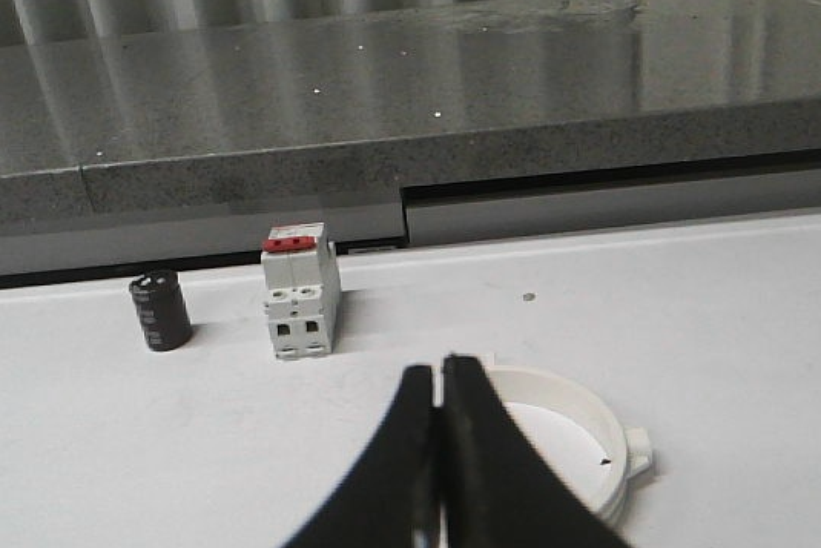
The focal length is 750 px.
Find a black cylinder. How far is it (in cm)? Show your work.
Pixel: (155, 292)
Endpoints: (150, 272), (173, 348)
Size in the image = √((173 - 150)² + (348 - 272)²) = 79 px
Real size ≈ 5.2 cm
Distance from the camera = focal length × real size / size in the image = 750 × 5.2 / 79 = 49.4 cm
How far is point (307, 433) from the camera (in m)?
0.411
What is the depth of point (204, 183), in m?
0.557
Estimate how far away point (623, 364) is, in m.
0.438
